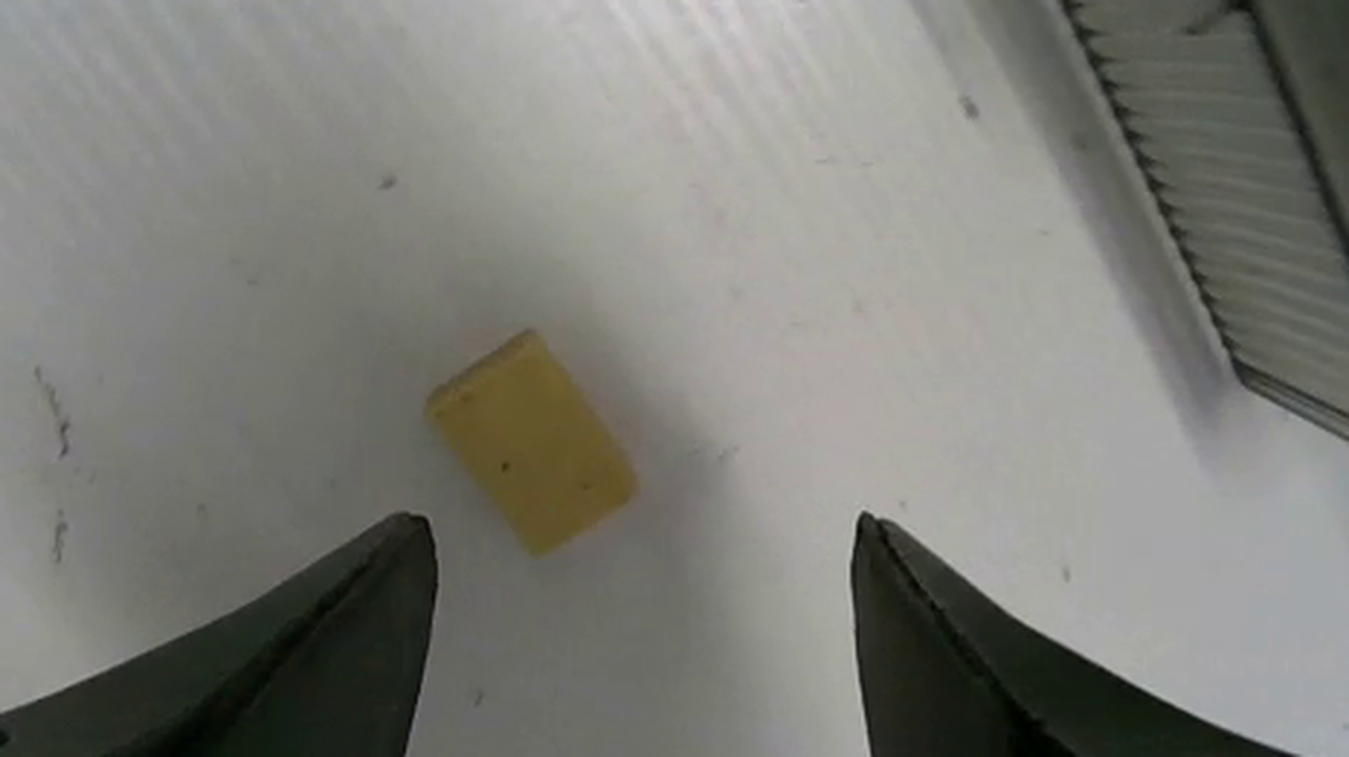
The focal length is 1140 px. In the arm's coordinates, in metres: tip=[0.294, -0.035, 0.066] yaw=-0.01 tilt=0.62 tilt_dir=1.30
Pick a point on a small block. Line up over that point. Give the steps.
Small block: at (517, 419)
Going straight down, the gripper lands at: (601, 434)
Error right in the image ≈ -0.014 m
Error up in the image ≈ 0.004 m
Image right, in the arm's axes = (cos(yaw), sin(yaw)) = (cos(-0.01), sin(-0.01)) = (1.000, -0.010)
Image up, in the arm's axes = (-sin(yaw), cos(yaw)) = (0.010, 1.000)
Move = error right · image right + error up · image up = -0.014 · (1.000, -0.010) + 0.004 · (0.010, 1.000) = (-0.014, 0.004) m
Target = tip + move = (0.294, -0.035) + (-0.014, 0.004) = (0.280, -0.031) m
Length of the move = √((-0.014)² + 0.004²) = 0.015 m
Lined up before the move (within 0.02 m)? 0.015 < 0.02, so yes
